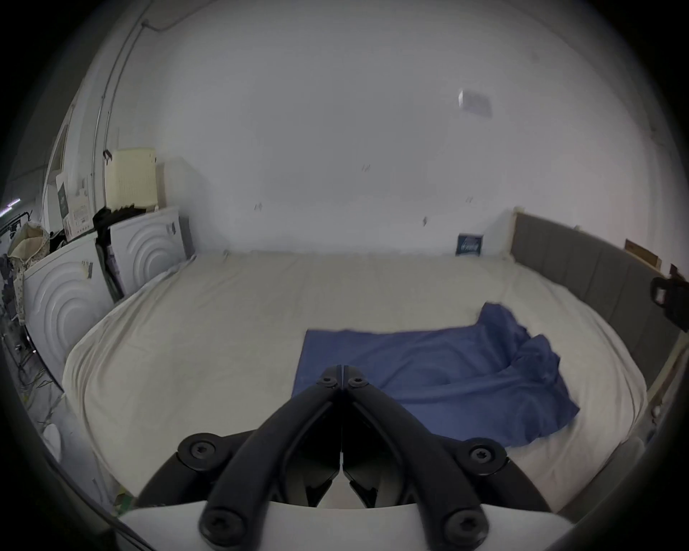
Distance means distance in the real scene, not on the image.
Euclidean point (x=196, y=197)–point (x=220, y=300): 1.041 m
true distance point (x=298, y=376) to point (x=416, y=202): 1.049 m
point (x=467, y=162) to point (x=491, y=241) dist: 0.517 m
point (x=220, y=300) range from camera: 0.602 m
